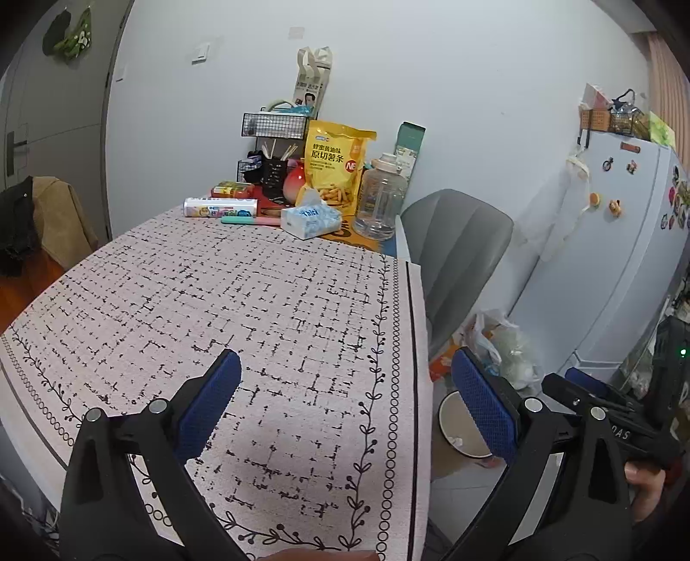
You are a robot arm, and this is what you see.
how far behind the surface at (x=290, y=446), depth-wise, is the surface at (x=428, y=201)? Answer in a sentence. It's 773 mm deeper.
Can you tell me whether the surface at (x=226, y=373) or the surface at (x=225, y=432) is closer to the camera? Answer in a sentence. The surface at (x=226, y=373) is nearer.
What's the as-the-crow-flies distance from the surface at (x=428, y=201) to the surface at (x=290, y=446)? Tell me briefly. About 982 mm apart.
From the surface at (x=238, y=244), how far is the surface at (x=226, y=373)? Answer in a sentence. The distance is about 485 mm.
